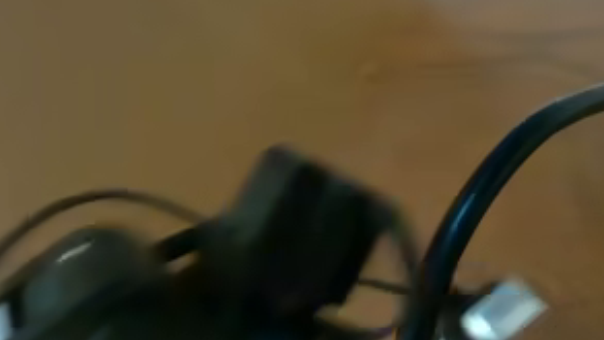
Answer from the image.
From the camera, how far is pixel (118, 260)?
10.9 in

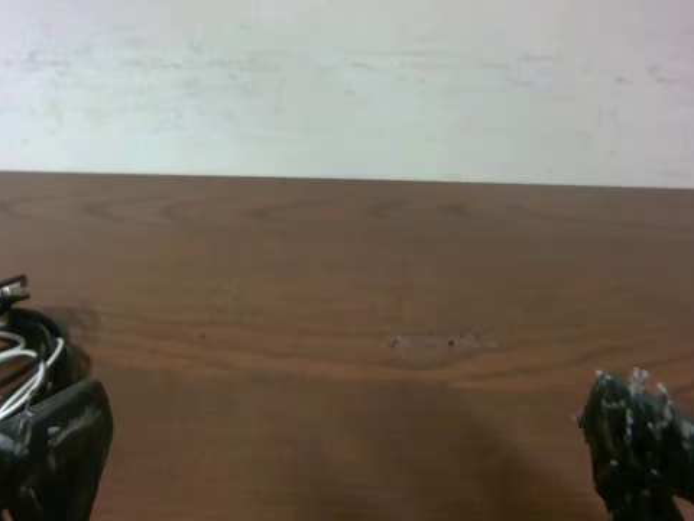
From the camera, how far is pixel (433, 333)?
14.2 in

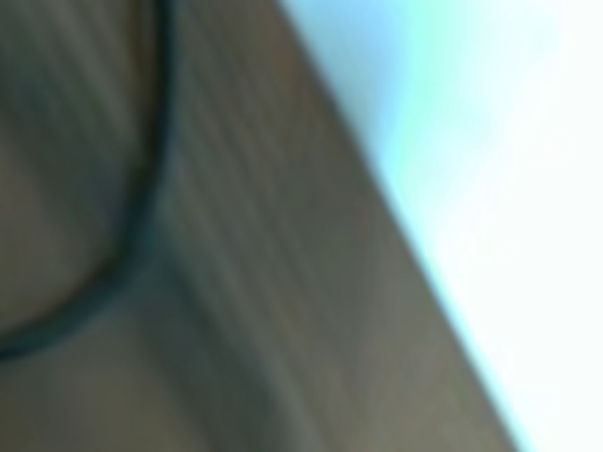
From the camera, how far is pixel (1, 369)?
6.7 in

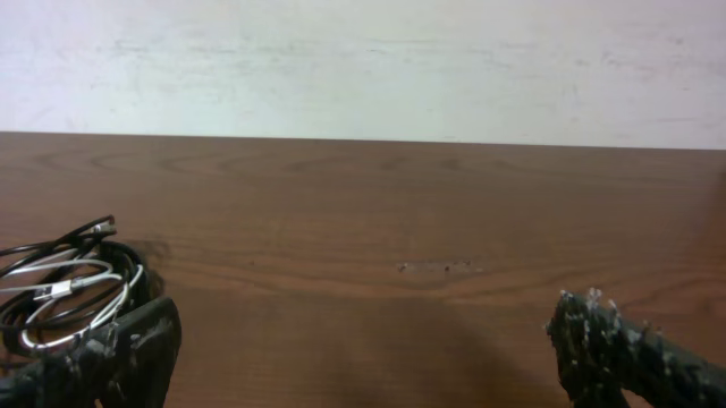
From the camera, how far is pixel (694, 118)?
22.0 in

